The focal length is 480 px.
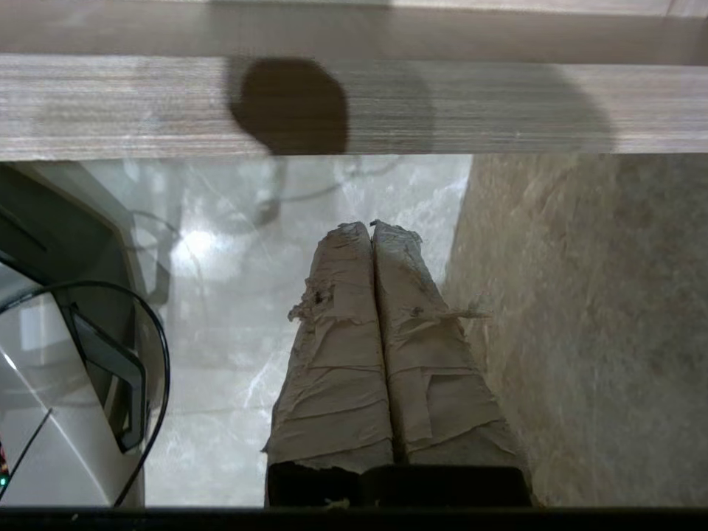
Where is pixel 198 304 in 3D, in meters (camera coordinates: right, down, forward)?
(-0.234, 0.060, 0.695)

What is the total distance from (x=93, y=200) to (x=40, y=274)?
20.1 centimetres

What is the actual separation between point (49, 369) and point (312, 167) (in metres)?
0.36

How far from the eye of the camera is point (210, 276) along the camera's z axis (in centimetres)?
66.1

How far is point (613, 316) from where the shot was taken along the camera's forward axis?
393mm

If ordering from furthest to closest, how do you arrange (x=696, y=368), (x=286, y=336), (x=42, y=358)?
(x=286, y=336), (x=42, y=358), (x=696, y=368)

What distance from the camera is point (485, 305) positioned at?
621 millimetres

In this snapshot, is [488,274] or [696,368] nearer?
[696,368]

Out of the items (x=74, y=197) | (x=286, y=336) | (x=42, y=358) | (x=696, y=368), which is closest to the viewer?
(x=696, y=368)

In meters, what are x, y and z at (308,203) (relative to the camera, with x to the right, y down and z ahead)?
(-0.059, -0.080, 0.609)

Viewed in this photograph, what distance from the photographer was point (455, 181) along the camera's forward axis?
24.60 inches

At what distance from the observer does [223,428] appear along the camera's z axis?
88.2 centimetres

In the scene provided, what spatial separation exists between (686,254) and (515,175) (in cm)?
22.0

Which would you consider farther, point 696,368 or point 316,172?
point 316,172

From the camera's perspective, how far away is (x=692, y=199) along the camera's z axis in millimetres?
314

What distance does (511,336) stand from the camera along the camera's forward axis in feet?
1.84

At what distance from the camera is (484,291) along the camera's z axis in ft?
2.02

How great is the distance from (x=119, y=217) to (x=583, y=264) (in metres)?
0.53

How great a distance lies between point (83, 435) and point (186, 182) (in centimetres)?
30.4

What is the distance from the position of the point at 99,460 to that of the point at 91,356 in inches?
4.99

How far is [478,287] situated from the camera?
24.92 inches

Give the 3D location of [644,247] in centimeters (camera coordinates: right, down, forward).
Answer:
(21.3, -1.3, 35.6)

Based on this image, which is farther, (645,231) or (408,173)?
(408,173)
